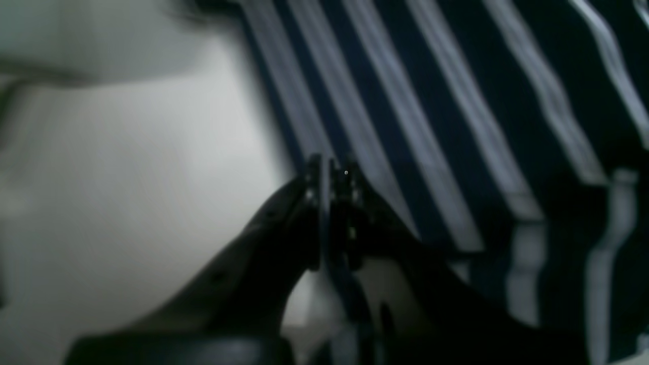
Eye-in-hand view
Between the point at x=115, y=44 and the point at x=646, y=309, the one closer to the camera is the point at x=646, y=309.
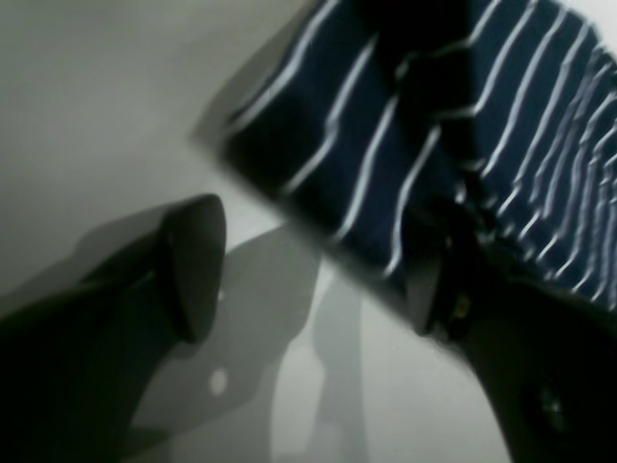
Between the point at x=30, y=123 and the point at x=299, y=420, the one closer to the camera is the point at x=30, y=123.
